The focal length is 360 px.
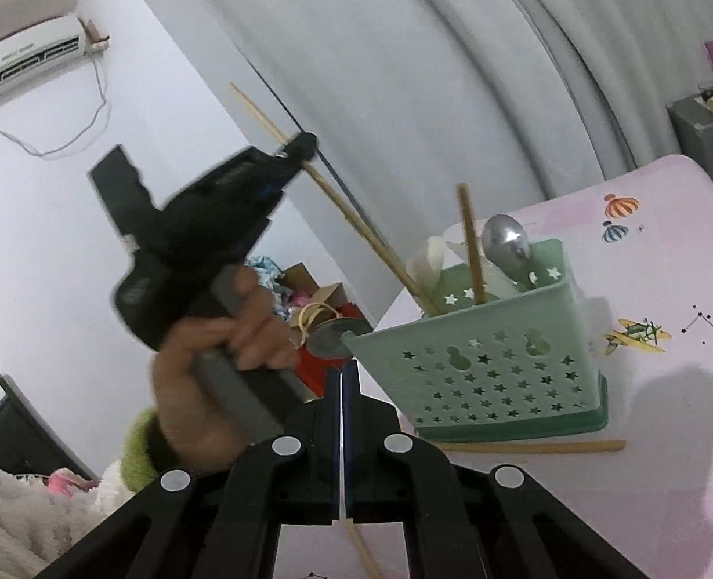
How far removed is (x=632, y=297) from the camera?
0.944 ft

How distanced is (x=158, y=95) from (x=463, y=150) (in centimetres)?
136.3

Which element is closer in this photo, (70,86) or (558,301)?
(558,301)

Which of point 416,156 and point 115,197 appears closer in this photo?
point 115,197

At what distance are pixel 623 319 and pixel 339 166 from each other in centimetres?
135.5

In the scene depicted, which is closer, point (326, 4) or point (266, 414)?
point (266, 414)

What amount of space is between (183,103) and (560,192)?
1495mm

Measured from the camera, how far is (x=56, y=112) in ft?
3.85

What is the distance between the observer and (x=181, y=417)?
174 mm

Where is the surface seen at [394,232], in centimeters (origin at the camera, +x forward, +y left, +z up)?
(153.3, -16.5, 24.6)

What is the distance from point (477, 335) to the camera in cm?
21.7

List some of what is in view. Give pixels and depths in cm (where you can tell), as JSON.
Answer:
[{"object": "white spoon", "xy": [431, 257], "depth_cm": 28.8}, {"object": "pink patterned table", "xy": [690, 370]}, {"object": "green utensil basket", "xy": [492, 364], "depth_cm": 22.7}, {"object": "metal spoon", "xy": [508, 245], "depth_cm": 23.5}]

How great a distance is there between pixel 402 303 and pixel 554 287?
452 mm

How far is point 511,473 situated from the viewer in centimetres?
6.7

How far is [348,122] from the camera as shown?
1257 mm

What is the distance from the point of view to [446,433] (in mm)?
297

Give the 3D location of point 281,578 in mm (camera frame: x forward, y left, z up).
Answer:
(250, 67, -275)

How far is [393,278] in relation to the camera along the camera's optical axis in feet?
5.41
